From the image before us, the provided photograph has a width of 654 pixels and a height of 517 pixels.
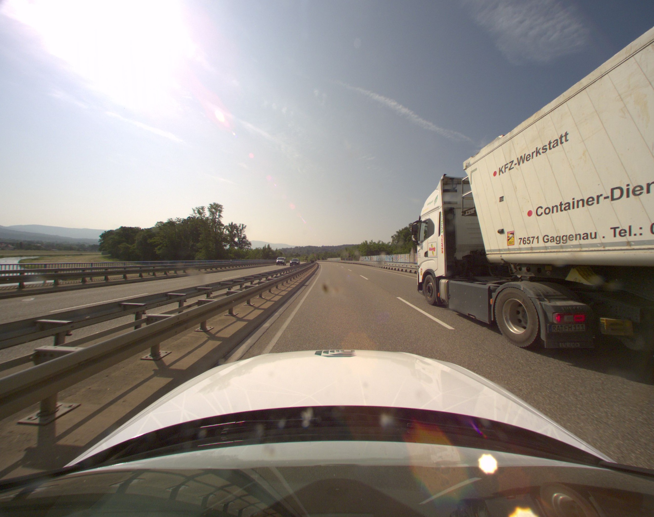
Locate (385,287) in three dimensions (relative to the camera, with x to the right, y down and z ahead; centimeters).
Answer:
(279, 155, 1261)

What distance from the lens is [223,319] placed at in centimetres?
572

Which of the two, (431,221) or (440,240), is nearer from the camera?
(440,240)

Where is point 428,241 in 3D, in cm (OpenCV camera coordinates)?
(319, -51, 809)

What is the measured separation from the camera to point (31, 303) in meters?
8.82

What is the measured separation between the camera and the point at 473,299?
18.1ft

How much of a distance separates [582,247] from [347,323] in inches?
167

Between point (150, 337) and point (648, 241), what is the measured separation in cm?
561

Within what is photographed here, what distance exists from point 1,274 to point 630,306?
18.6 metres

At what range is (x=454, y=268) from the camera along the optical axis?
21.0ft

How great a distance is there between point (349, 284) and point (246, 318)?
9.08 m

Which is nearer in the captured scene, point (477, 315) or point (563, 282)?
point (563, 282)

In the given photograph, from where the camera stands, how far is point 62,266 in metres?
13.2

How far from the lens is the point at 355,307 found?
7.57 m

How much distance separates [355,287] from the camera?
12755 mm

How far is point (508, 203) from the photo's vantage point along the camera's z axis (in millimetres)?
4388

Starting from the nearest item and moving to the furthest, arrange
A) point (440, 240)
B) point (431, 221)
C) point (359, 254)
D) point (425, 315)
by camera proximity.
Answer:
point (425, 315), point (440, 240), point (431, 221), point (359, 254)

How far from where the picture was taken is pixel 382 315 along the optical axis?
6.52 metres

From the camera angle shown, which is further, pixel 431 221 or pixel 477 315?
pixel 431 221

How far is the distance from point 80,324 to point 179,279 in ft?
58.1

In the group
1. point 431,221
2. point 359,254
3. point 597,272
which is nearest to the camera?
point 597,272

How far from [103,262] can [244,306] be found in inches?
566

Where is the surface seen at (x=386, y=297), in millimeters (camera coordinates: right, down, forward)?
(2108, 1538, 9443)
